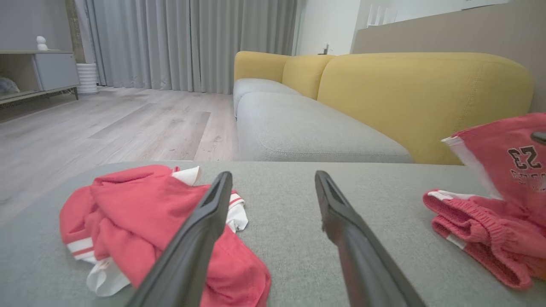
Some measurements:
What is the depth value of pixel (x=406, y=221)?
0.280m
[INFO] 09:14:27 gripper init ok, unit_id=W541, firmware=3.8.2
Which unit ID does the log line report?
W541
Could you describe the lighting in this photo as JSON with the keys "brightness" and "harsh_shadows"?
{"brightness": "bright", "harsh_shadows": false}
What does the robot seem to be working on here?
Handling or tidying clothes
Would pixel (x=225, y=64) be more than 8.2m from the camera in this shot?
no
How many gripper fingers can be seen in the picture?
Two
